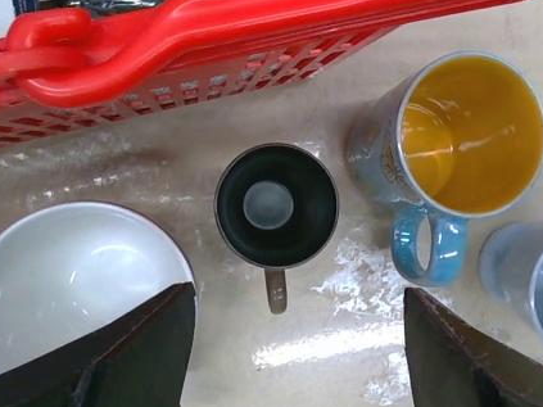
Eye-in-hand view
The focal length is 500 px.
Say whether the surface at 229,68 sits closer to the lens than the surface at 181,143 does. Answer yes or no.
Yes.

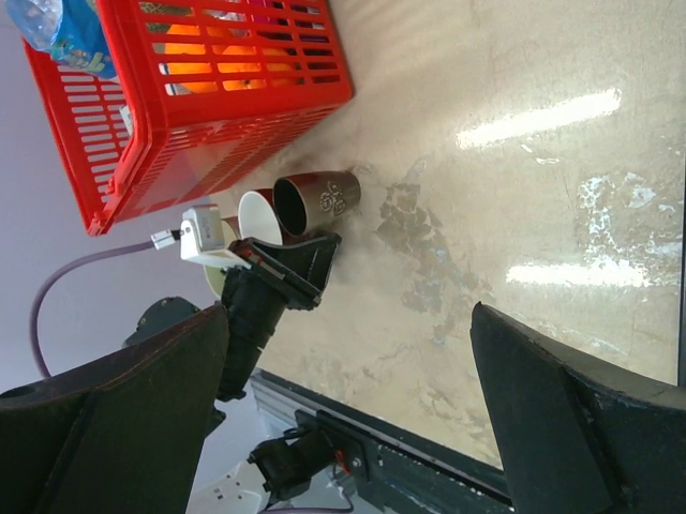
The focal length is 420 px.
Say whether the surface at 322,455 sits closer to the lens than the surface at 151,138 does. Answer yes or no.
No.

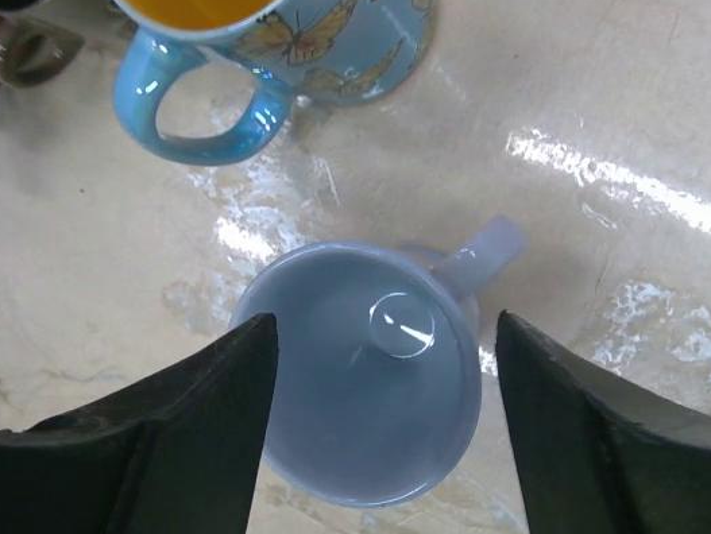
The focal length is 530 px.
Say whether the surface at 691,163 sits closer to the lens than the surface at 412,496 does. Answer yes or no.
No.

